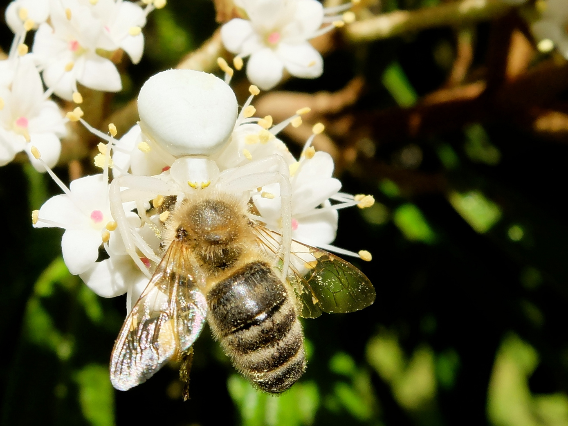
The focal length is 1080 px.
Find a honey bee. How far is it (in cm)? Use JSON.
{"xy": [231, 296], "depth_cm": 6.2}
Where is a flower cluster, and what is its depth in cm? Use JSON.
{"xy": [184, 172], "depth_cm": 6.4}
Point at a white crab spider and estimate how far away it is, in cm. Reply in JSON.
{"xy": [191, 152], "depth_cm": 6.3}
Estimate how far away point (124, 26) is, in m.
0.07
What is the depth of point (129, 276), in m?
0.07
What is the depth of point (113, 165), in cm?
6.5
